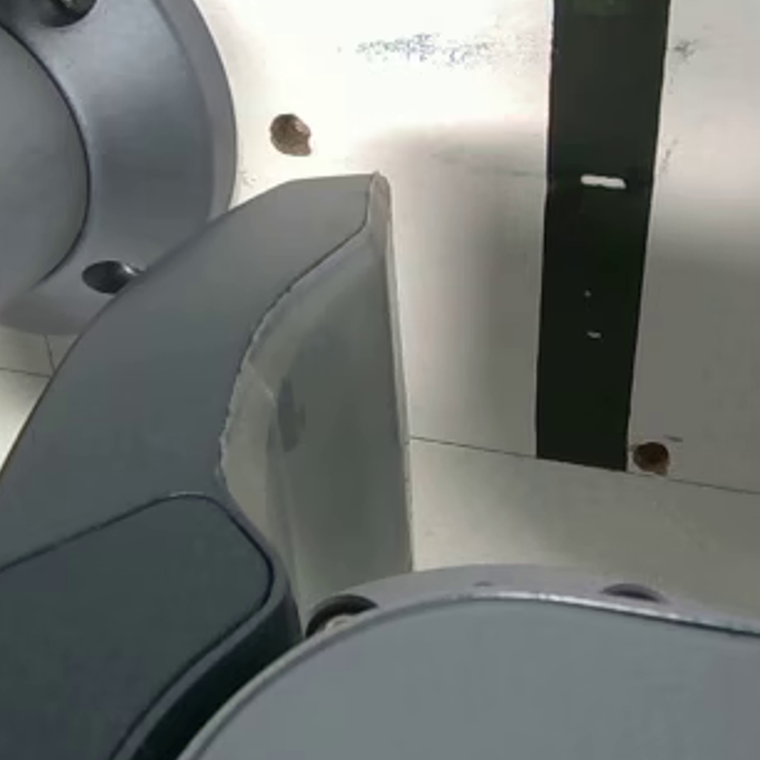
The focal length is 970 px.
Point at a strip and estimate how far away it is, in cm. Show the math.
Pixel: (609, 75)
Edges: (551, 68), (664, 78)
Span in pixels = sqrt((664 - 551)^2 + (78 - 68)^2) = 113 px
True span: about 2.0 cm
Depth = focal length * true span / span in pixels = 970 * 2.0 / 113 = 17.2 cm
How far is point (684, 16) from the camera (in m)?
0.165
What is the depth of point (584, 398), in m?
0.208
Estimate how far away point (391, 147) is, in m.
0.193
